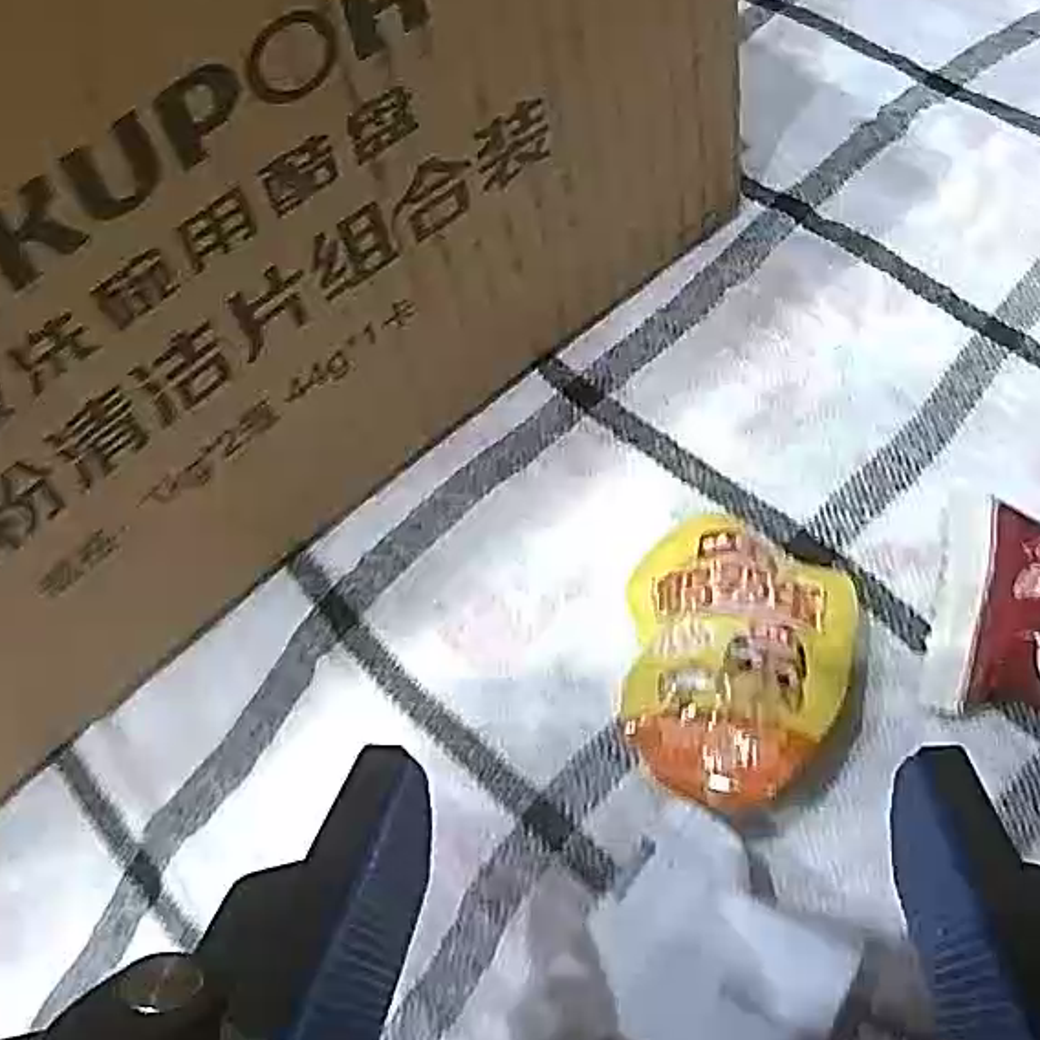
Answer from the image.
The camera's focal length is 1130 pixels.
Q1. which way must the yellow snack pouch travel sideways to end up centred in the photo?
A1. left

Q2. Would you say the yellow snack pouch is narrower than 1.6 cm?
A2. no

